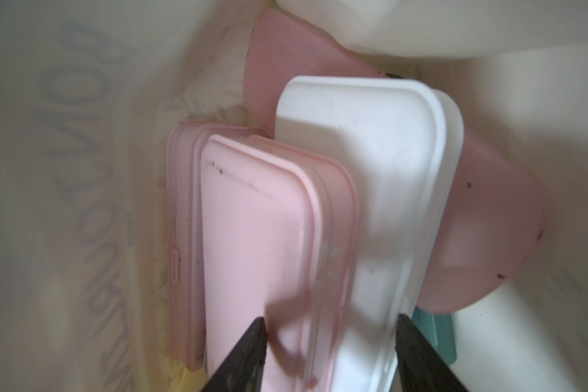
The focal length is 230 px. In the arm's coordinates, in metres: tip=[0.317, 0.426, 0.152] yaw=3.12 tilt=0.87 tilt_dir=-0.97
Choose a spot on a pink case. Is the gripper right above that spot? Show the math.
Pink case: pixel (256, 228)
Spot straight below the gripper: (326, 323)
Error right in the picture ~ -0.015 m
Error up in the picture ~ 0.035 m
Picture right, in the arm's axes = (cos(yaw), sin(yaw)) = (cos(3.12), sin(3.12)) = (-1.000, 0.022)
Picture up, in the arm's axes = (-sin(yaw), cos(yaw)) = (-0.022, -1.000)
Move = error right * picture right + error up * picture up = -0.015 * (-1.000, 0.022) + 0.035 * (-0.022, -1.000) = (0.014, -0.035) m
Target = tip + move = (0.317, 0.426) + (0.014, -0.035) = (0.331, 0.391) m
Length of the move = sqrt(0.014**2 + (-0.035)**2) = 0.038 m
Lined up (within 0.02 m)? 0.038 >= 0.02, so no
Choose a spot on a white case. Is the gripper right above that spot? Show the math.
White case: pixel (357, 156)
Spot straight below the gripper: (326, 323)
Error right in the picture ~ 0.021 m
Error up in the picture ~ 0.059 m
Picture right, in the arm's axes = (cos(yaw), sin(yaw)) = (cos(3.12), sin(3.12)) = (-1.000, 0.022)
Picture up, in the arm's axes = (-sin(yaw), cos(yaw)) = (-0.022, -1.000)
Move = error right * picture right + error up * picture up = 0.021 * (-1.000, 0.022) + 0.059 * (-0.022, -1.000) = (-0.022, -0.059) m
Target = tip + move = (0.317, 0.426) + (-0.022, -0.059) = (0.295, 0.367) m
Length of the move = sqrt((-0.022)**2 + (-0.059)**2) = 0.063 m
Lined up (within 0.02 m)? 0.063 >= 0.02, so no
